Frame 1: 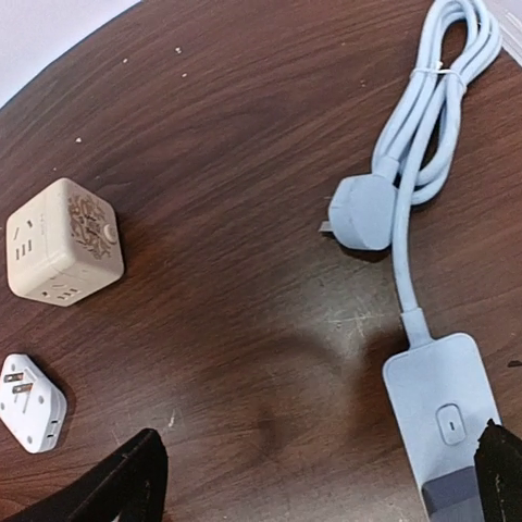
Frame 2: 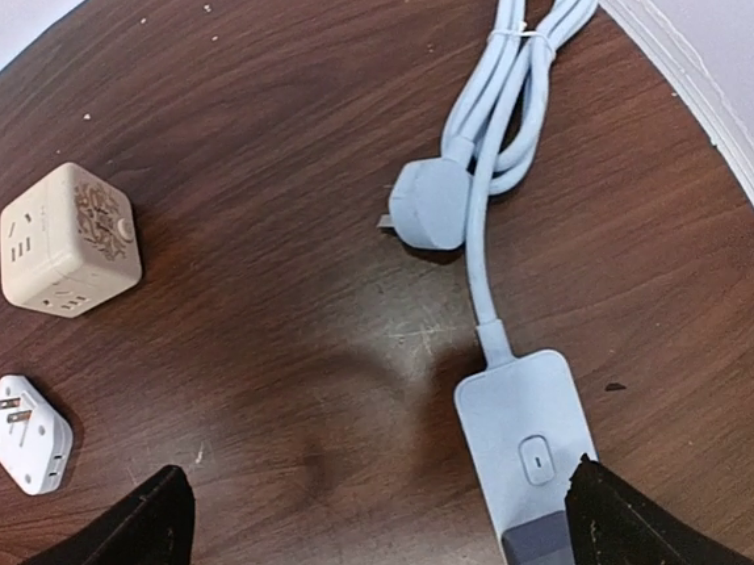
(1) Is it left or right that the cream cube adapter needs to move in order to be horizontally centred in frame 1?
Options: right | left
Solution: right
